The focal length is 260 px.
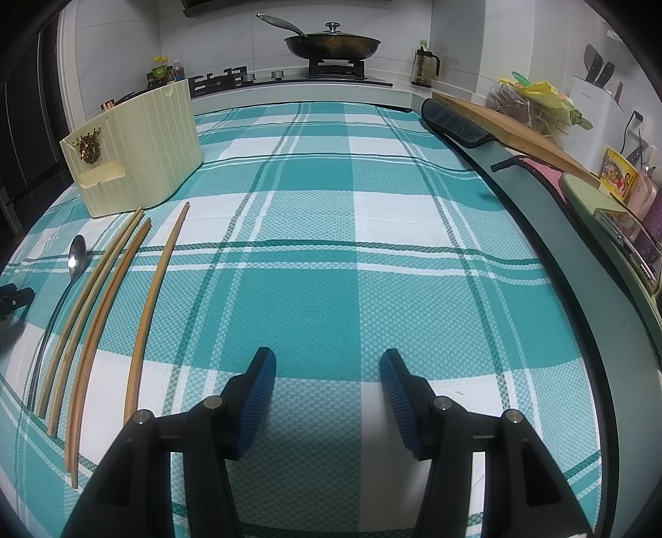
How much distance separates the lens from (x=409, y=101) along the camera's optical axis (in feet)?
1.607

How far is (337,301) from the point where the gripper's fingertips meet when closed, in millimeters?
33

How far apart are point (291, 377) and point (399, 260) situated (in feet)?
0.340

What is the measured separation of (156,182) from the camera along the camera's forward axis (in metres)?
0.207

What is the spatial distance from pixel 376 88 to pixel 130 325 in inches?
26.16

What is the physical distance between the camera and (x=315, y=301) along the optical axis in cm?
14.6

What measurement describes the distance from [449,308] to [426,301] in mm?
15

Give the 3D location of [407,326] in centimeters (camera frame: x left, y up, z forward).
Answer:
(-4.5, -2.2, 13.5)

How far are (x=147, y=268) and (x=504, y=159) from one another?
36.5 centimetres

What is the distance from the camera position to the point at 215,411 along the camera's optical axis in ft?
0.222

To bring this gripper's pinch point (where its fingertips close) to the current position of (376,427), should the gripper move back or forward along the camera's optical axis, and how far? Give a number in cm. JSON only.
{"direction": "back", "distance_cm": 2.8}

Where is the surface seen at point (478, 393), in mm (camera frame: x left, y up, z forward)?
(-79, -56, 107)

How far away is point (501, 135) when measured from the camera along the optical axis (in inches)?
7.97

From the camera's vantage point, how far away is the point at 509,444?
0.048 meters

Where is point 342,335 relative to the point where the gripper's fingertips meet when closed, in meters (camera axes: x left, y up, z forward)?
(-0.007, 0.011, 0.003)

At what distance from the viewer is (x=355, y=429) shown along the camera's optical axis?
0.331ft

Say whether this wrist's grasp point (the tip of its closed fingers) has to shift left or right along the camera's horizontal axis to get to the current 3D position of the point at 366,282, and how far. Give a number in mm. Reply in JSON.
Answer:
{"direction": "right", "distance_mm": 23}

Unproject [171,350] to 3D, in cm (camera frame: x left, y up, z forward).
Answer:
(8.9, -3.7, 12.3)

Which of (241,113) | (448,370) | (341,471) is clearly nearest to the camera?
(341,471)

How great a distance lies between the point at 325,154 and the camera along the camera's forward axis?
28.2 centimetres

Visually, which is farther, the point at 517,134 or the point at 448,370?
the point at 517,134

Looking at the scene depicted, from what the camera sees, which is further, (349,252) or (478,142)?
(478,142)

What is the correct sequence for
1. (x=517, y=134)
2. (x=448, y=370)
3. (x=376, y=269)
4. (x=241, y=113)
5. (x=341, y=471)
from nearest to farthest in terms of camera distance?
1. (x=341, y=471)
2. (x=448, y=370)
3. (x=376, y=269)
4. (x=517, y=134)
5. (x=241, y=113)

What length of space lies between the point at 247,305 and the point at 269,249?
48mm

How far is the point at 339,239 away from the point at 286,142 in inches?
9.08

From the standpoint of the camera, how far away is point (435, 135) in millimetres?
377
